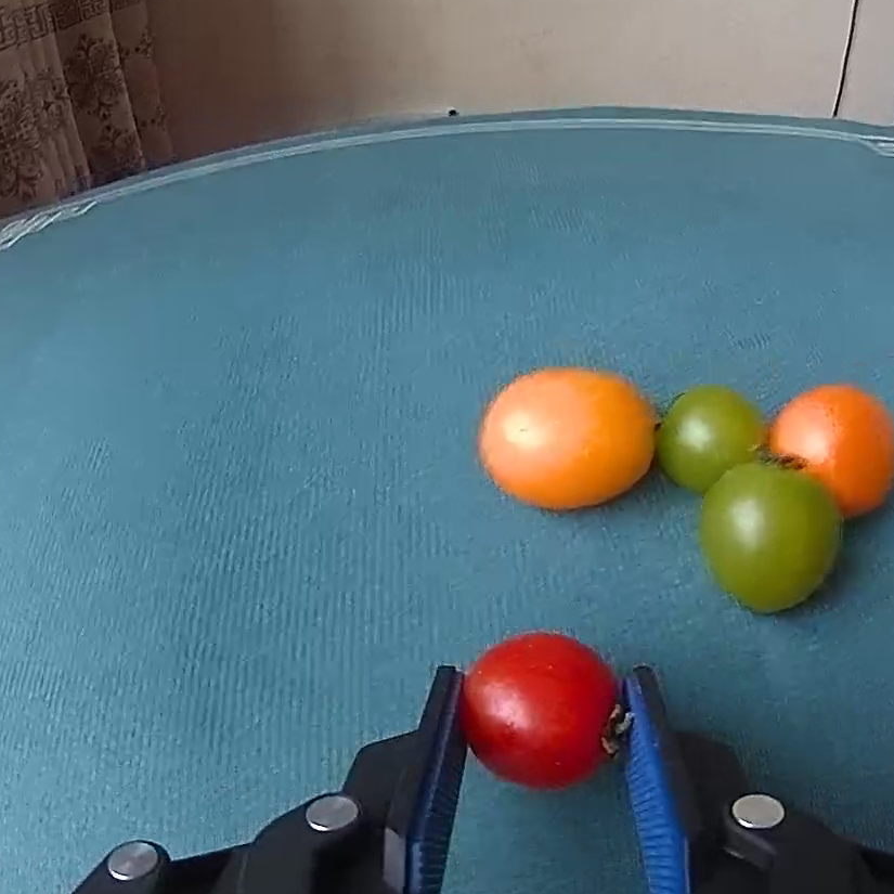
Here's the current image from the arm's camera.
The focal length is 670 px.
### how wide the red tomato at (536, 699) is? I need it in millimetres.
25 millimetres

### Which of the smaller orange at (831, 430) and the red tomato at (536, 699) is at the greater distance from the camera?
the smaller orange

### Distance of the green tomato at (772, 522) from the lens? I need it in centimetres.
14.1 centimetres

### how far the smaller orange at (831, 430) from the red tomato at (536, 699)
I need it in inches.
4.2 inches

